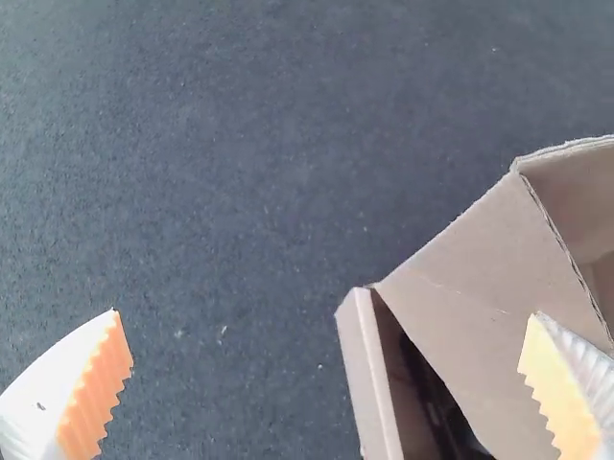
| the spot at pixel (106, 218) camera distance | 0.293m |
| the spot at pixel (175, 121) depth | 0.314m |
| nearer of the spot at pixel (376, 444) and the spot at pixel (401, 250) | The spot at pixel (376, 444) |
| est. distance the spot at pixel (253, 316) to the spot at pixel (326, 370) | 0.049m |
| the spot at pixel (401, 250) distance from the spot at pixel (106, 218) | 0.177m |
